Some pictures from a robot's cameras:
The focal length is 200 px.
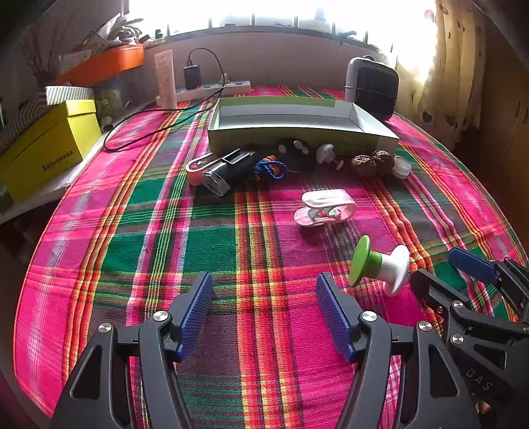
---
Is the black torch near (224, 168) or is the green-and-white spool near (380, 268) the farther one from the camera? The black torch
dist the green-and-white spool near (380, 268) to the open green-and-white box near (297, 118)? 28.1 centimeters
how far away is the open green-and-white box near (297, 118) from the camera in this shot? 30.2 centimeters
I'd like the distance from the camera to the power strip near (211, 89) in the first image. 42.0 centimeters
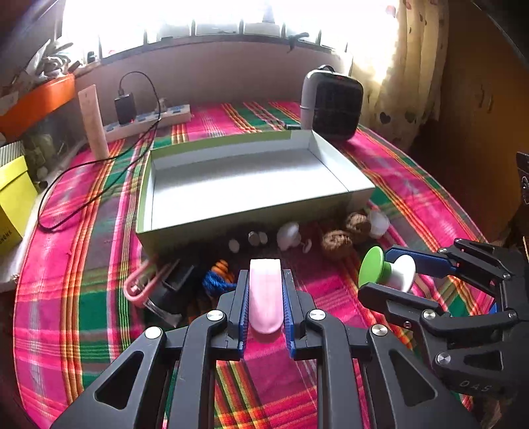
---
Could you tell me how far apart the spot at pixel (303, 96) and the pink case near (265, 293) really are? 33.2 centimeters
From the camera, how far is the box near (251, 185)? 23.7 centimeters
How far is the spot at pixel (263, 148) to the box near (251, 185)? 8.2 centimeters
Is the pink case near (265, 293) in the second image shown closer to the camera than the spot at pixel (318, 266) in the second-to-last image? Yes
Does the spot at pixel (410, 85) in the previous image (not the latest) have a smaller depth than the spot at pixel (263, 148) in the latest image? No
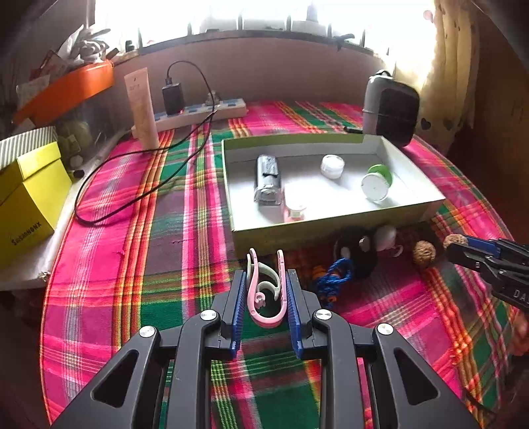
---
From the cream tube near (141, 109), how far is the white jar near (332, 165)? 29.7 centimeters
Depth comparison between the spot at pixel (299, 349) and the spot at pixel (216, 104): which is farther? The spot at pixel (216, 104)
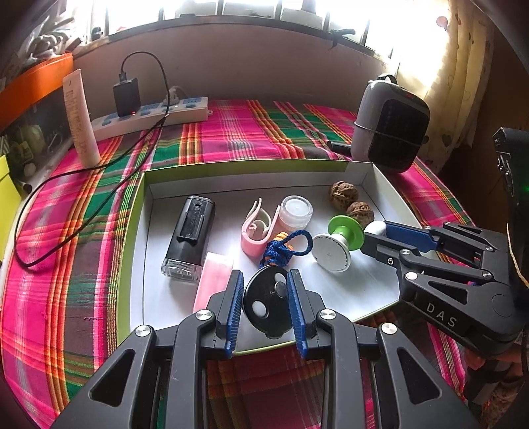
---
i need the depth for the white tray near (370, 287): 14.6 centimeters
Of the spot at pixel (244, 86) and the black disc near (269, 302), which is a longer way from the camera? The spot at pixel (244, 86)
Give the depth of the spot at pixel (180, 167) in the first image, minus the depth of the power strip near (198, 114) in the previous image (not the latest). -14.6 centimeters
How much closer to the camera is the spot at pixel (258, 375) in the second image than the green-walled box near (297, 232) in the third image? 3.9 centimeters
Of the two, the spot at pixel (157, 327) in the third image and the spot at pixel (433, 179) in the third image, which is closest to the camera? The spot at pixel (157, 327) in the third image
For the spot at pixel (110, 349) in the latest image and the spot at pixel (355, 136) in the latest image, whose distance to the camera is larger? The spot at pixel (355, 136) in the latest image
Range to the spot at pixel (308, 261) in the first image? 13.4 centimeters
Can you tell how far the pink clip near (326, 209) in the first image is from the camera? 14.1 centimeters
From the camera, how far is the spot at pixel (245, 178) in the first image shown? 18.6 centimeters
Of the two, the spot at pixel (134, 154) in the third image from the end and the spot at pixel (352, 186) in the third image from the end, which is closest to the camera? The spot at pixel (352, 186) in the third image from the end
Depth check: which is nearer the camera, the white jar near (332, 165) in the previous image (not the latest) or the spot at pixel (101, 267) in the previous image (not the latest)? The spot at pixel (101, 267) in the previous image (not the latest)
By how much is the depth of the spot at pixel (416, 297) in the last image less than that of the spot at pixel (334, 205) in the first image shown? 5.8 centimeters
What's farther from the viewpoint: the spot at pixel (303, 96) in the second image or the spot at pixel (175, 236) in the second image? The spot at pixel (303, 96) in the second image
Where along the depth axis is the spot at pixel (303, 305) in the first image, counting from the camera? 11.4 centimeters
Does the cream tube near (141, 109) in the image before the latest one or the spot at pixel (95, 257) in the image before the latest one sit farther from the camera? The cream tube near (141, 109) in the image before the latest one
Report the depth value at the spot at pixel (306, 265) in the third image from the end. 17.2 centimeters
